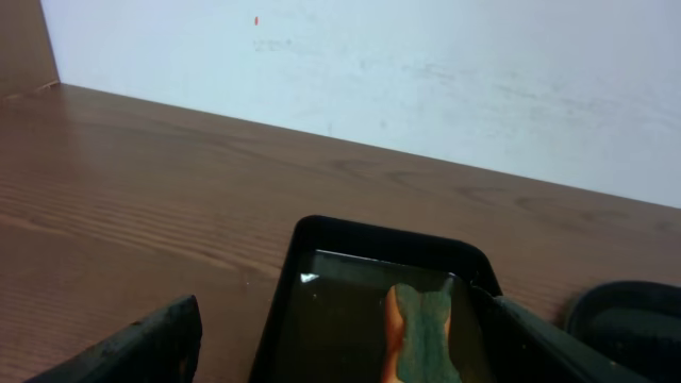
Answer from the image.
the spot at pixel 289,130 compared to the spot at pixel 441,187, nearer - The spot at pixel 441,187
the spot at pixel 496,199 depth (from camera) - 525 mm
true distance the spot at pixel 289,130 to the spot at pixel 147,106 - 243 mm
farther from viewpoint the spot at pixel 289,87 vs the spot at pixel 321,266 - The spot at pixel 289,87
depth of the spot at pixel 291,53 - 542 mm
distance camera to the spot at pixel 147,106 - 582 mm
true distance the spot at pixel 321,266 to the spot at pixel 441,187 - 265 mm
